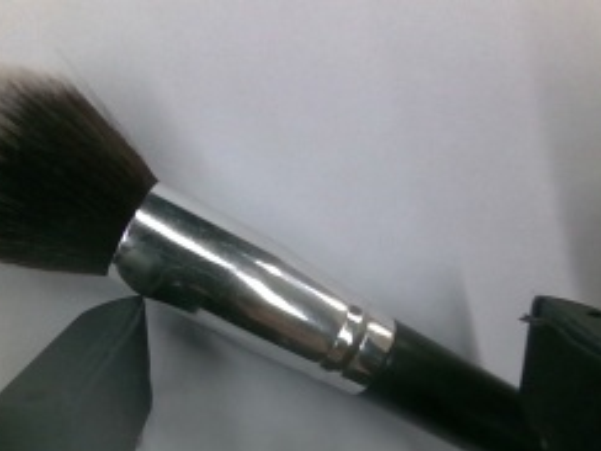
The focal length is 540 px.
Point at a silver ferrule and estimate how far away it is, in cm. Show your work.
Pixel: (188, 264)
Opposite edges: (129, 229), (384, 356)
Apparent span = sqrt((384 - 129)^2 + (356 - 229)^2) = 285 px
Physical span ≈ 5.3 cm
Depth = focal length * physical span / apparent span = 540 * 5.3 / 285 = 10.0 cm
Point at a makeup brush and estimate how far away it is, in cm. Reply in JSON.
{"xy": [40, 190], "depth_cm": 9.1}
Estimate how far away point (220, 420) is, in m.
0.110
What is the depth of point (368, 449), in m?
0.115
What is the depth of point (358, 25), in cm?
11.2
